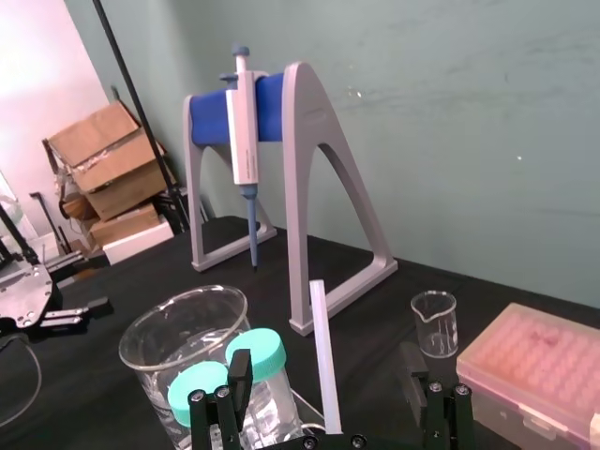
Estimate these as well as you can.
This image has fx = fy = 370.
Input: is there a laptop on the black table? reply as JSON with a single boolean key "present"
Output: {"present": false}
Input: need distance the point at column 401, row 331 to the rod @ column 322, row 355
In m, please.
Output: 0.237
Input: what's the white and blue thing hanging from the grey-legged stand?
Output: a pipette
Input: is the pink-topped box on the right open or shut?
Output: shut
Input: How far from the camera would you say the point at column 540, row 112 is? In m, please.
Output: 0.540
